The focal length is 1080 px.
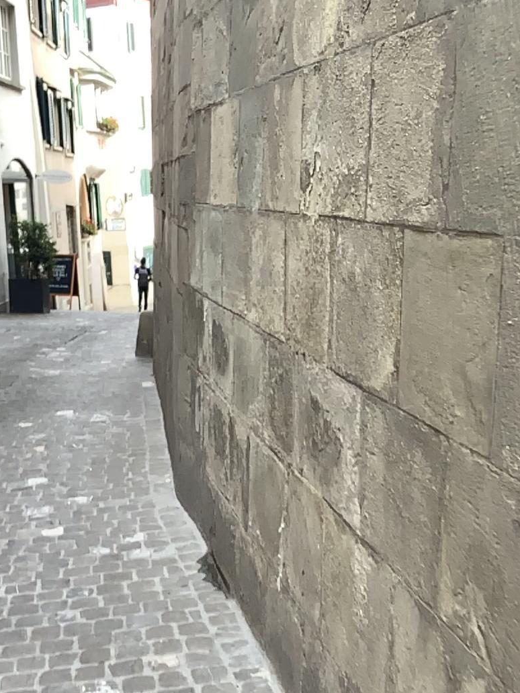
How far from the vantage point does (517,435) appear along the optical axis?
1605 millimetres

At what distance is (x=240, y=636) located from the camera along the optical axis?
347cm

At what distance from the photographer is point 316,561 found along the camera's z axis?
270cm

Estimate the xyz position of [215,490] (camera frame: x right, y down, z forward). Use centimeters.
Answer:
(-17, 55, 407)

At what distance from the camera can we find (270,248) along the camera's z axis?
3.14 m

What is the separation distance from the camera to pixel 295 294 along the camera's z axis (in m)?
2.90

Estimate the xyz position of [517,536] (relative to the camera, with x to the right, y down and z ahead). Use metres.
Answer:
(0.39, 0.28, 1.59)

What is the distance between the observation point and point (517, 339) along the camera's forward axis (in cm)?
162

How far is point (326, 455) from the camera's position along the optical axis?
8.59ft

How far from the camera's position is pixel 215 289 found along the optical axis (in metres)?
3.98

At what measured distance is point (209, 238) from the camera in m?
4.06
